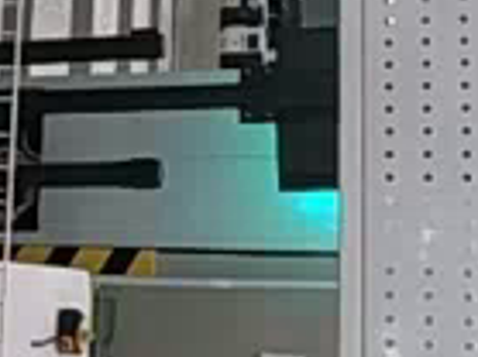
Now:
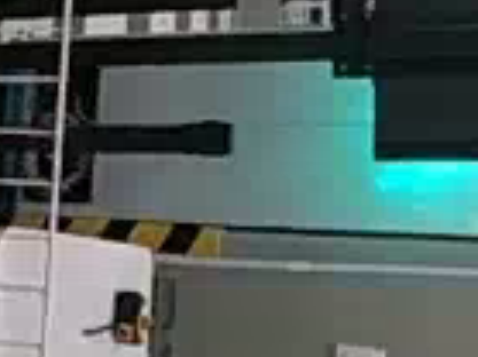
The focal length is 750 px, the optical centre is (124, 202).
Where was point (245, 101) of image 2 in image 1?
[170, 141]
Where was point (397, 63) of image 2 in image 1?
[297, 109]
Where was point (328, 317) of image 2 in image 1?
[250, 328]
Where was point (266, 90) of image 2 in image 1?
[194, 126]
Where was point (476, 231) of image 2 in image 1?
hidden
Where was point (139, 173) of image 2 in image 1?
[80, 204]
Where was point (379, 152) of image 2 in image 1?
[282, 184]
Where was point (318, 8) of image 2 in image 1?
[254, 35]
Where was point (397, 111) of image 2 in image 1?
[295, 150]
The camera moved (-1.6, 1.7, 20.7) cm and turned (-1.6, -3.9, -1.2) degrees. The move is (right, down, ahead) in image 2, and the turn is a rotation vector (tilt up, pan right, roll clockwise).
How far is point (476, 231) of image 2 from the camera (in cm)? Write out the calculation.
Same point in image 1: hidden, so can't triangulate
Depth: about 182.2 cm
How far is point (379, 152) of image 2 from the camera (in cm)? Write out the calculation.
Same point in image 1: (282, 184)
Lens distortion: small
With the camera's turn undone = (282, 184) rotated by (1.6, 3.9, 1.2) degrees = (337, 166)
Shift in x = 337 - 379 = -42 px
Pixels from centre = 337 - 124 = 213 px
Depth = (focal length * move right - pixels from centre * move ahead) / shift = (750 * (-1.6) - 213 * 20.7) / (-42) = (-1200 - 4409.1) / (-42) = -5609.1 / (-42) = 133.6 cm
